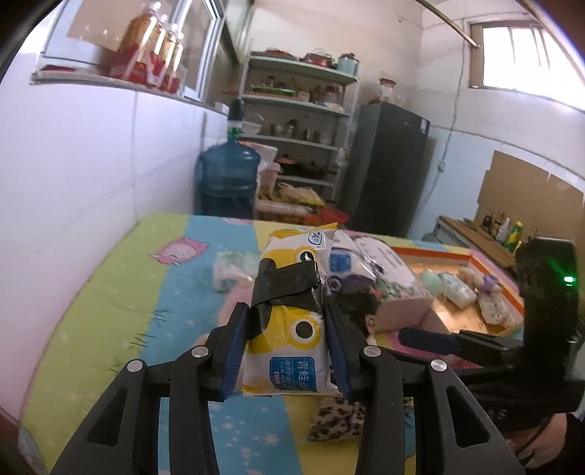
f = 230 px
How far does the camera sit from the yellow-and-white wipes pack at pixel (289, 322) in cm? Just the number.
10.2
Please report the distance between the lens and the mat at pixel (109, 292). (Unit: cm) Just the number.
20.7
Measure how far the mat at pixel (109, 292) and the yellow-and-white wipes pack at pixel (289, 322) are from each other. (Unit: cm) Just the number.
24.1
